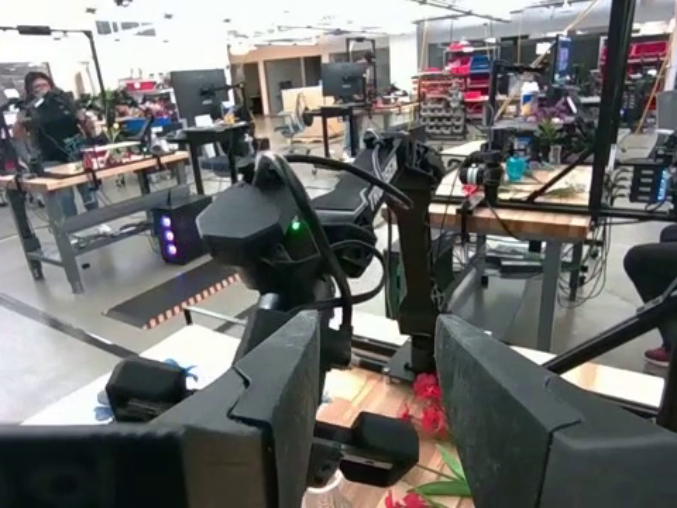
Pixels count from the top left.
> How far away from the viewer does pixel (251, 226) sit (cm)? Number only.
28.6
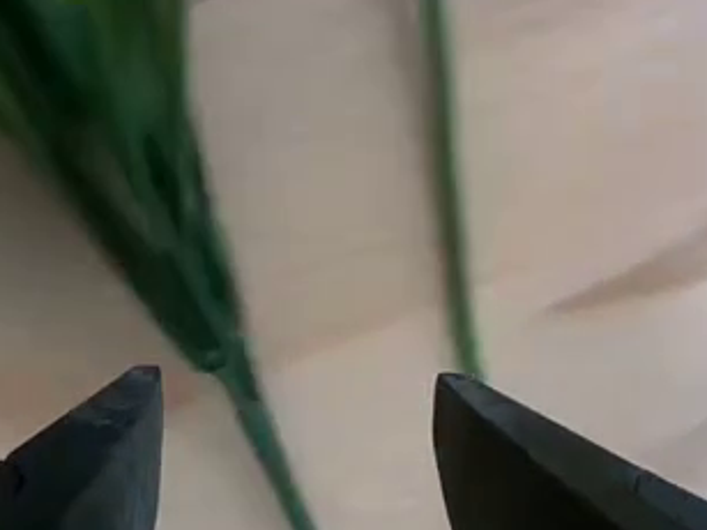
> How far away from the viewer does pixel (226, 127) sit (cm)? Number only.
12.9
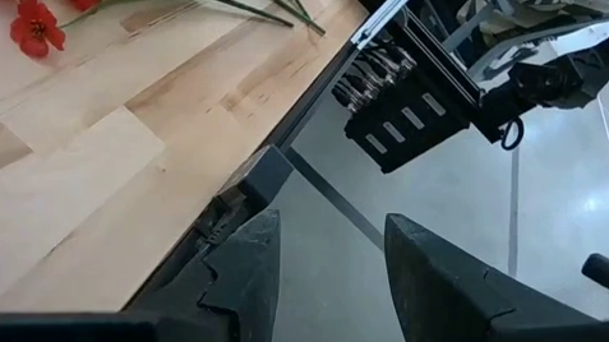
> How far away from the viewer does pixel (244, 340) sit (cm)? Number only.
6.7
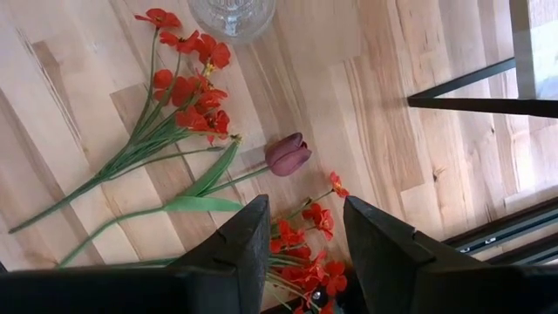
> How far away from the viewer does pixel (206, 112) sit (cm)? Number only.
27.2
